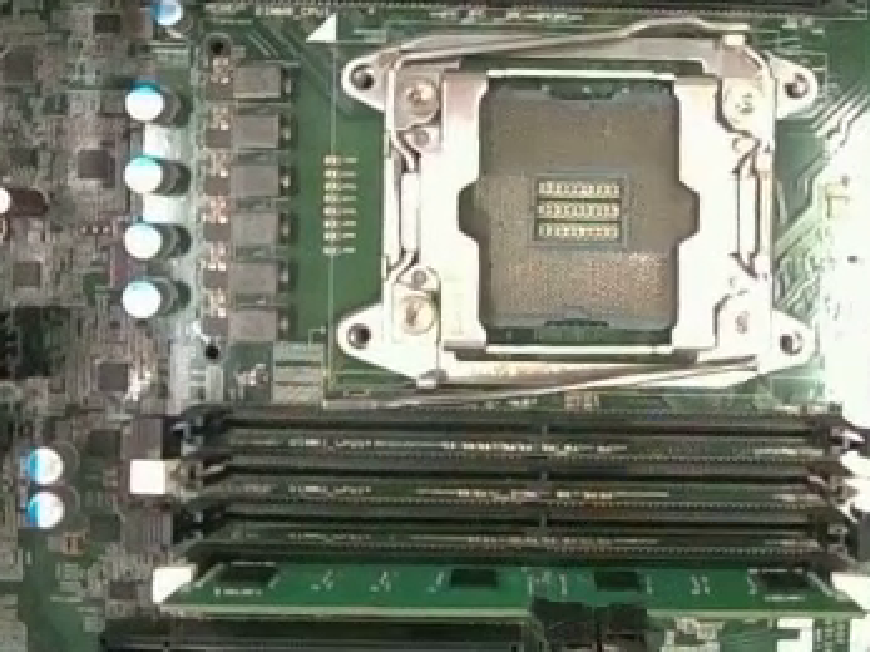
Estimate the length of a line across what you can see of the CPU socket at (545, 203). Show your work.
Actual span ≈ 8.3 cm
Edge pixels: (384, 203), (773, 203)
Span in pixels = 773 − 384 = 389 px
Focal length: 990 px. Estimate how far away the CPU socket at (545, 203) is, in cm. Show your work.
Depth = focal length × actual span ÷ span in pixels = 990 × 8.3 ÷ 389 = 21.1 cm
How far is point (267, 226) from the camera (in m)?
0.21
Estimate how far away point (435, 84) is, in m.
0.21
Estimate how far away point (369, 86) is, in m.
0.22
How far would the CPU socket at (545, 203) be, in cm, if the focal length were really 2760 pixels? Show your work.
Depth = focal length × actual span ÷ span in pixels = 2760 × 8.3 ÷ 389 = 58.9 cm
